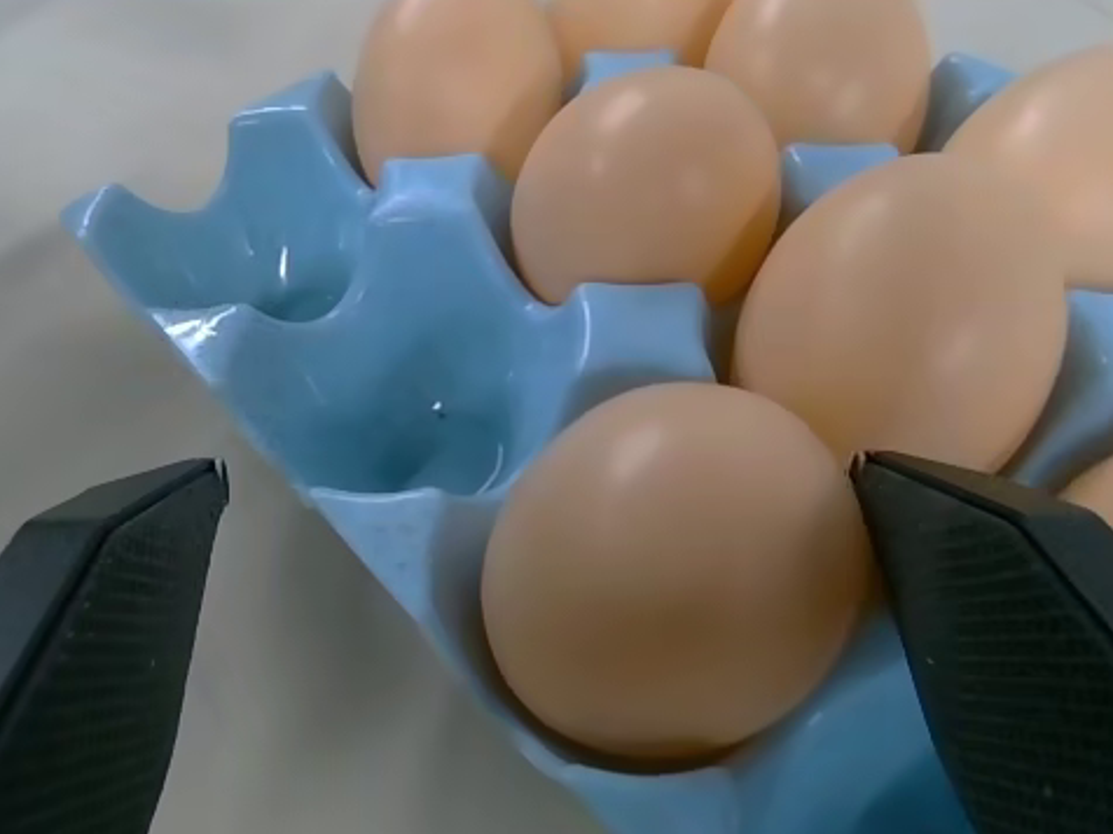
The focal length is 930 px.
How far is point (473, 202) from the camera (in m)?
0.141
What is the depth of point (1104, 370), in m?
0.115
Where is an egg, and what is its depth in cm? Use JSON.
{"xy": [679, 564], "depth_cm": 8.5}
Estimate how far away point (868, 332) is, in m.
0.108
